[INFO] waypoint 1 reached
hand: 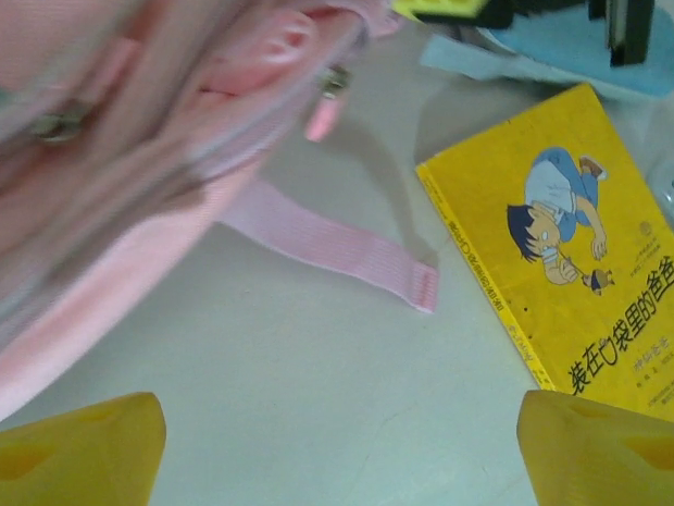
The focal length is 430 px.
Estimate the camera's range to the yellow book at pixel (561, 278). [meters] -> ~0.257 metres
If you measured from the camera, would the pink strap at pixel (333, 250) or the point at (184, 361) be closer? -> the point at (184, 361)
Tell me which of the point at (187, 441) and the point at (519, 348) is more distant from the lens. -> the point at (519, 348)
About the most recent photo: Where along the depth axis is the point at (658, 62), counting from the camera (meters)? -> ~0.297 metres
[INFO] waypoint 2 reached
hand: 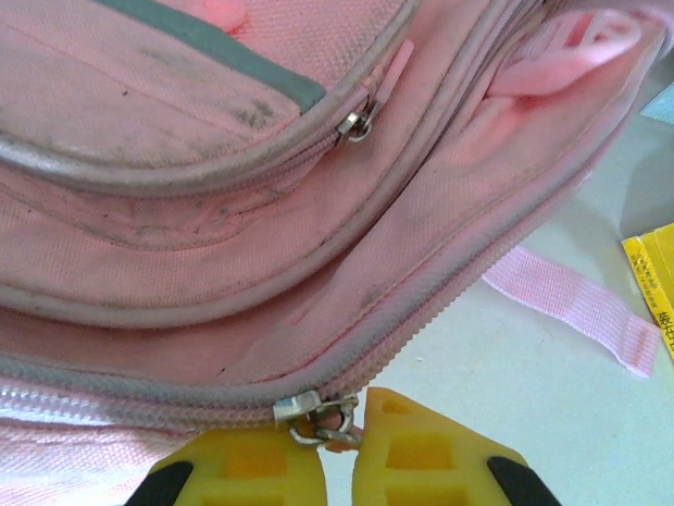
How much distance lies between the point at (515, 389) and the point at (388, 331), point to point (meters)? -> ~0.141 metres
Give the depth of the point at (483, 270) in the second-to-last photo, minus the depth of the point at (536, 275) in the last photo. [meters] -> 0.042 metres
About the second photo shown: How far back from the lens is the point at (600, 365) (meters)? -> ~0.201 metres
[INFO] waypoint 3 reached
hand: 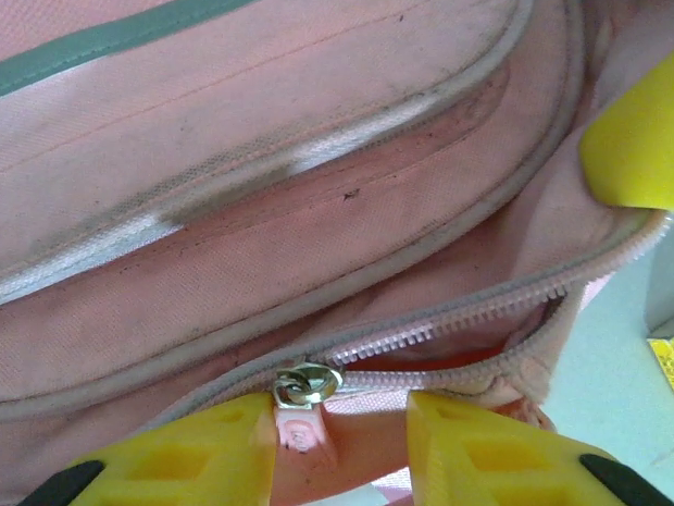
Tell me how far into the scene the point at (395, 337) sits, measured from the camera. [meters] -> ~0.082 metres
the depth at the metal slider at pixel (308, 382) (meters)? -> ~0.085 metres
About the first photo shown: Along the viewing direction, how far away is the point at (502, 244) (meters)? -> ~0.251 metres
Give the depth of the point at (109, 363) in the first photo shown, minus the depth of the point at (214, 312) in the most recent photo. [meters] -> 0.084 metres
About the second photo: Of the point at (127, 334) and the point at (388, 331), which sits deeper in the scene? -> the point at (127, 334)
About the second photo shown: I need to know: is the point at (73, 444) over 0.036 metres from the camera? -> yes
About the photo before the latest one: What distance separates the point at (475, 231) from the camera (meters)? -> ~0.091 metres
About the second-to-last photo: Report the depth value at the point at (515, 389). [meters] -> ~0.192 metres
